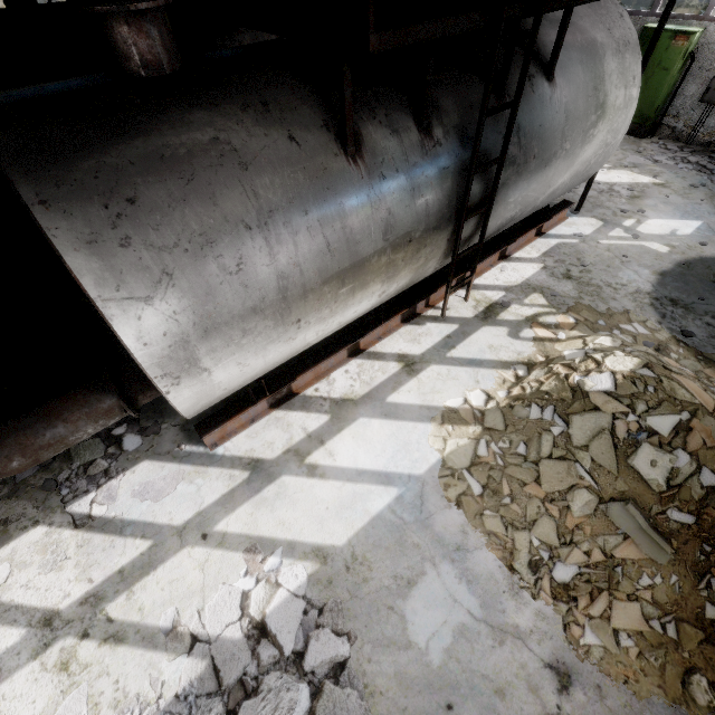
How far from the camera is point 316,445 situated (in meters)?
4.88

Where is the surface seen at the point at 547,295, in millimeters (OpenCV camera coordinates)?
(3538, -1152, 6641)

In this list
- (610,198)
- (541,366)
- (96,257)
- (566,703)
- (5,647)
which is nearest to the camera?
(96,257)

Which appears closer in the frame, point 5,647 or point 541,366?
point 5,647

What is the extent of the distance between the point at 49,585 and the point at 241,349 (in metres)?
3.41

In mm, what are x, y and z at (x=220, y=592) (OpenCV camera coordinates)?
(-1462, 2512, 3818)

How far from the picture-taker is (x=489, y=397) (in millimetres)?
5246

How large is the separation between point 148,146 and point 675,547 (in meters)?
6.23

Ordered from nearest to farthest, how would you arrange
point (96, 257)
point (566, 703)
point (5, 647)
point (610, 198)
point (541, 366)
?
point (96, 257), point (566, 703), point (5, 647), point (541, 366), point (610, 198)

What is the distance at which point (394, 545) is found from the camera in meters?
4.05

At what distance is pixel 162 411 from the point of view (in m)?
5.32

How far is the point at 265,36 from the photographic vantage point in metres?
8.92

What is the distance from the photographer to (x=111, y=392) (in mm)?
4137

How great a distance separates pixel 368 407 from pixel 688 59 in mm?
13440

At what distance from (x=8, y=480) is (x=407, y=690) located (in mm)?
5460

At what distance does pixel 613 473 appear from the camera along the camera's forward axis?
4.07 meters

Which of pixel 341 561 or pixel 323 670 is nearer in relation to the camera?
pixel 323 670

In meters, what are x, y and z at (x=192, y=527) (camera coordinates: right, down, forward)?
(-1.96, 2.03, 4.26)

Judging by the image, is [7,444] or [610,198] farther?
[610,198]

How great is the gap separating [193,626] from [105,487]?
2.13m

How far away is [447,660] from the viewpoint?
3.40m

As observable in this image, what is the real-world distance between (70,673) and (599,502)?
18.7 ft

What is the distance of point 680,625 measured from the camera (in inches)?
137
